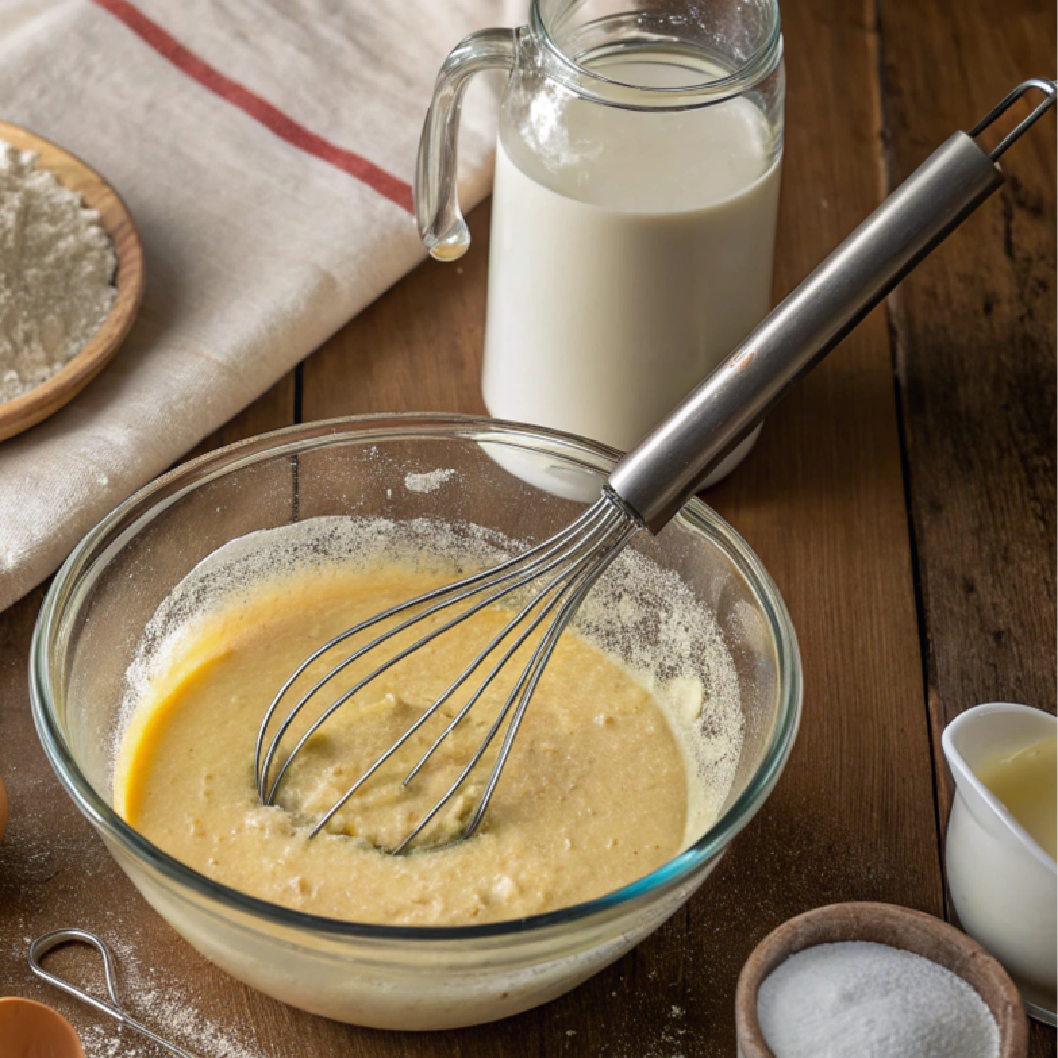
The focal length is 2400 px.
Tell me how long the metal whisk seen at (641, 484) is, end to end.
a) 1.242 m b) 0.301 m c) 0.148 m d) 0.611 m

b

